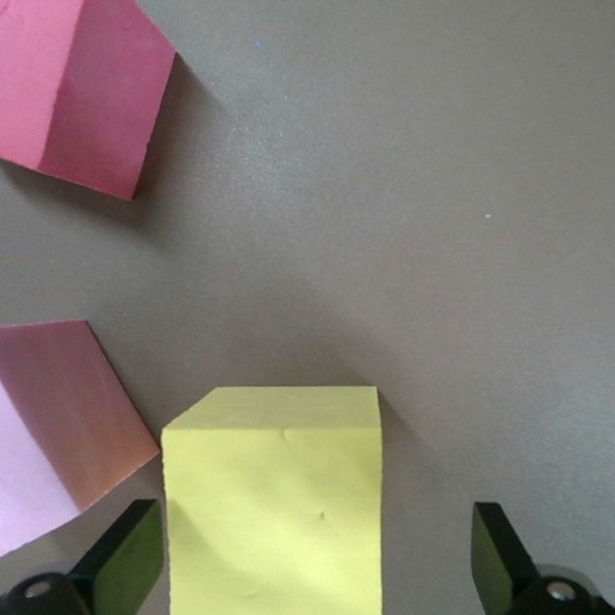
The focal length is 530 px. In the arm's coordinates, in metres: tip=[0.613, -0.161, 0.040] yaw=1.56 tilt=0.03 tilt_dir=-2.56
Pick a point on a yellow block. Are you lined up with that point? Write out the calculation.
Yellow block: pixel (274, 506)
Spot straight below the gripper: (316, 531)
Offset right in the image ~ -0.010 m
Offset up in the image ~ 0.014 m
Image right, in the arm's axes = (cos(yaw), sin(yaw)) = (cos(1.56), sin(1.56)) = (0.011, 1.000)
Image up, in the arm's axes = (-sin(yaw), cos(yaw)) = (-1.000, 0.011)
Move = offset right * image right + offset up * image up = -0.010 * (0.011, 1.000) + 0.014 * (-1.000, 0.011) = (-0.014, -0.010) m
New position = tip + move = (0.613, -0.161) + (-0.014, -0.010) = (0.599, -0.171) m
Length of the move = sqrt((-0.014)**2 + (-0.010)**2) = 0.017 m
Lined up (within 0.02 m)? 0.017 < 0.02, so yes
